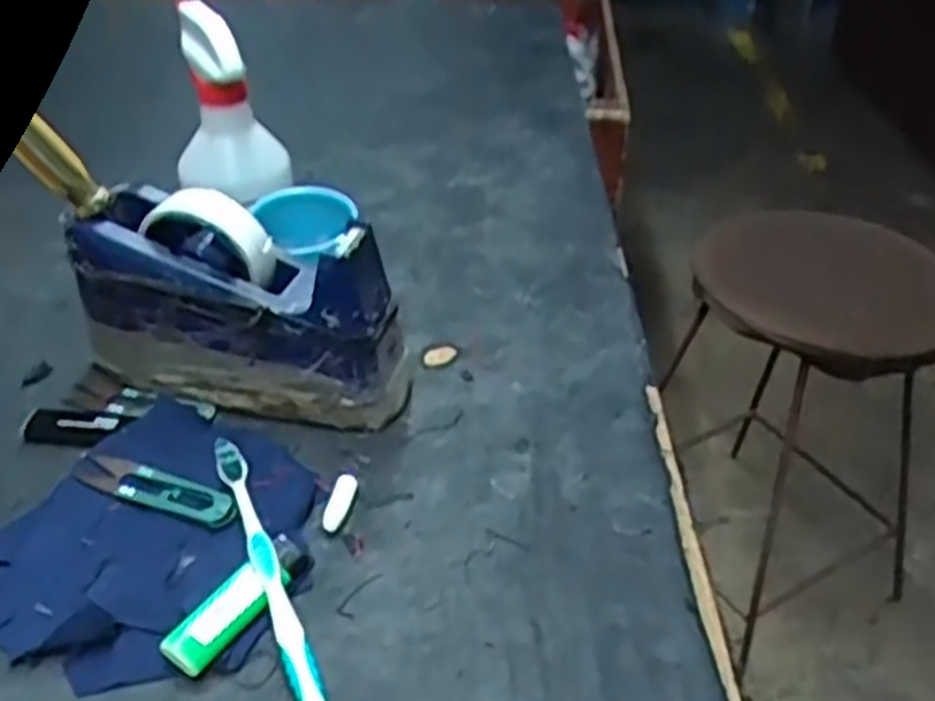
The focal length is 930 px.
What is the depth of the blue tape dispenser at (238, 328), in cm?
57.3
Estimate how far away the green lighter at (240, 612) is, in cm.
46.0
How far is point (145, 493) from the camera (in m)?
0.51
